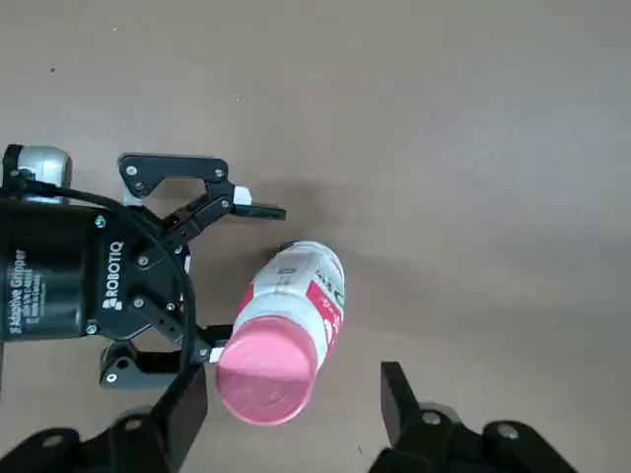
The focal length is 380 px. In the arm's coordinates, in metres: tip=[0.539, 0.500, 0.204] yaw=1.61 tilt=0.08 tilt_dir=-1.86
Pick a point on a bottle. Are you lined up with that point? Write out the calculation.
Bottle: pixel (288, 324)
Where the gripper would land: (296, 371)
Offset right in the image ~ -0.003 m
Offset up in the image ~ 0.019 m
Image right, in the arm's axes = (cos(yaw), sin(yaw)) = (cos(1.61), sin(1.61)) = (-0.039, 0.999)
Image up, in the arm's axes = (-sin(yaw), cos(yaw)) = (-0.999, -0.039)
Move = offset right * image right + offset up * image up = -0.003 * (-0.039, 0.999) + 0.019 * (-0.999, -0.039) = (-0.019, -0.004) m
New position = tip + move = (0.539, 0.500) + (-0.019, -0.004) = (0.520, 0.496) m
Length of the move = sqrt((-0.019)**2 + (-0.004)**2) = 0.019 m
Lined up (within 0.02 m)? 0.019 < 0.02, so yes
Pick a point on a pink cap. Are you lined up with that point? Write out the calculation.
Pink cap: pixel (268, 362)
Where the gripper would land: (296, 371)
Offset right in the image ~ -0.010 m
Offset up in the image ~ 0.008 m
Image right, in the arm's axes = (cos(yaw), sin(yaw)) = (cos(1.61), sin(1.61)) = (-0.039, 0.999)
Image up, in the arm's axes = (-sin(yaw), cos(yaw)) = (-0.999, -0.039)
Move = offset right * image right + offset up * image up = -0.010 * (-0.039, 0.999) + 0.008 * (-0.999, -0.039) = (-0.008, -0.010) m
New position = tip + move = (0.539, 0.500) + (-0.008, -0.010) = (0.531, 0.490) m
Length of the move = sqrt((-0.008)**2 + (-0.010)**2) = 0.013 m
Lined up (within 0.02 m)? 0.013 < 0.02, so yes
